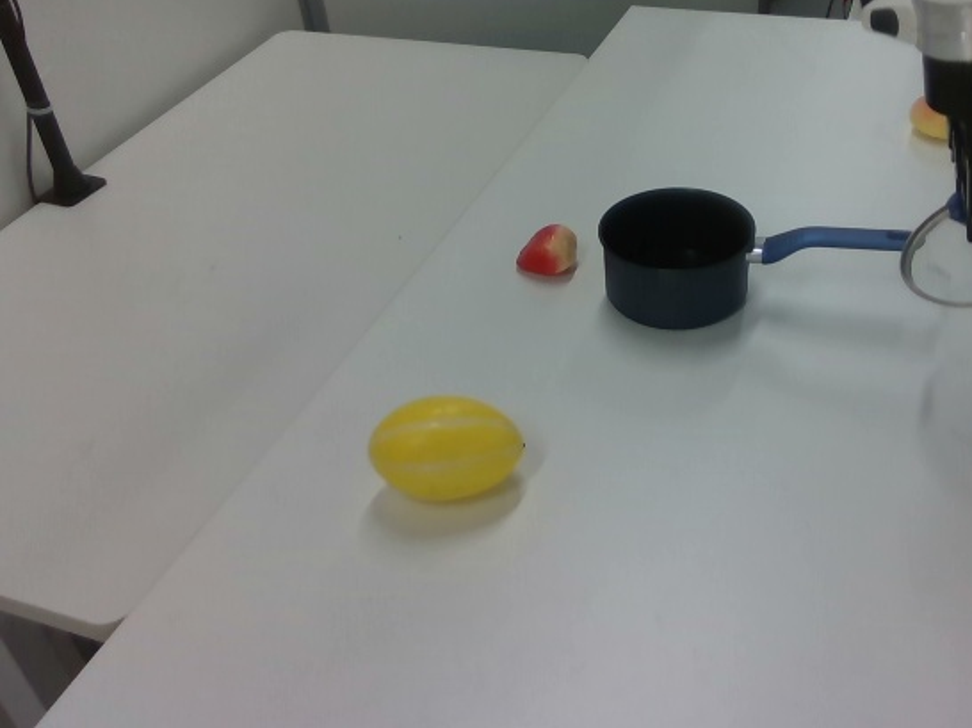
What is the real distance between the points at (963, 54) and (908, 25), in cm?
5.2
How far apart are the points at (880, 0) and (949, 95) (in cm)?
9.8
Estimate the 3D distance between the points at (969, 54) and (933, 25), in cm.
3.5
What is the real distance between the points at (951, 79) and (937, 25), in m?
0.049
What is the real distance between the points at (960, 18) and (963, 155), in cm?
13.3
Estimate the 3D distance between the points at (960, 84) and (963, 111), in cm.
2.4
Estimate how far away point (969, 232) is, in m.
0.943
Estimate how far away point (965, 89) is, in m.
0.859
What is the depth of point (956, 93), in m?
0.865
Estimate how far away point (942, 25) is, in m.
0.829
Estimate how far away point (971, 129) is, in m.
0.879
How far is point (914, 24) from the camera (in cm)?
85.4
